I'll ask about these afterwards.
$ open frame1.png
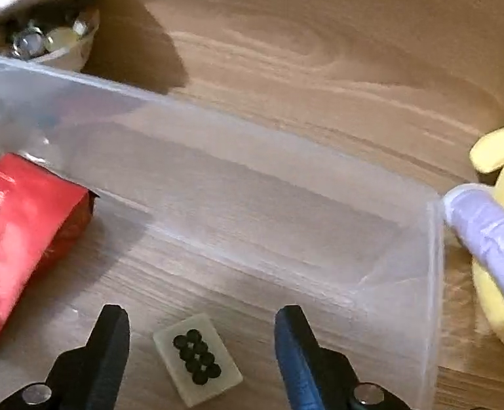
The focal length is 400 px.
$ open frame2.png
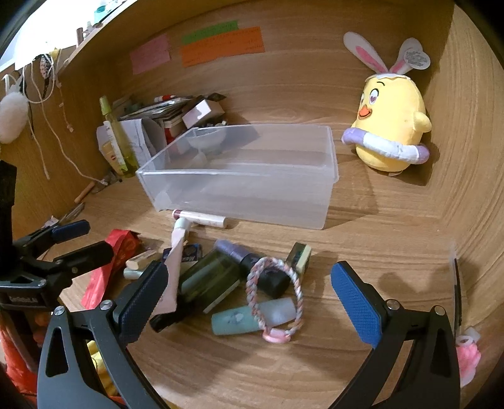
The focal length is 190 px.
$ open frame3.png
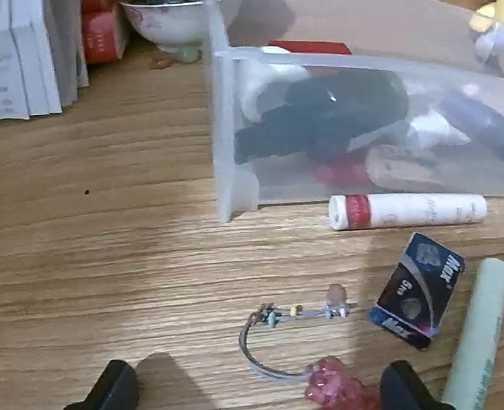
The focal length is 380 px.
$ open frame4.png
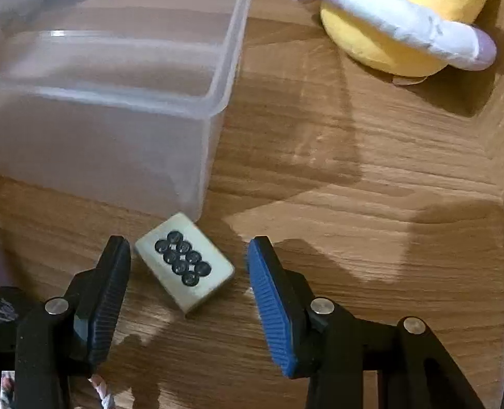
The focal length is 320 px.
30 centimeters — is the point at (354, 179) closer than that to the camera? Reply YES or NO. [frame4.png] YES.
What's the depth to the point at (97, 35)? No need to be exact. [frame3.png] Approximately 26 centimeters.
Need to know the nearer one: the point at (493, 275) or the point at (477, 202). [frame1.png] The point at (493, 275).
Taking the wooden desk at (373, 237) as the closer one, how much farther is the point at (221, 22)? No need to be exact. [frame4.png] Approximately 5 centimeters.
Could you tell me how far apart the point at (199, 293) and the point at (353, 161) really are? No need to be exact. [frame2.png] Approximately 34 centimeters.
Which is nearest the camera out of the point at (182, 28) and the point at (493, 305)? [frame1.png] The point at (493, 305).
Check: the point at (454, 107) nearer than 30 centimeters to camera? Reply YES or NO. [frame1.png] YES.
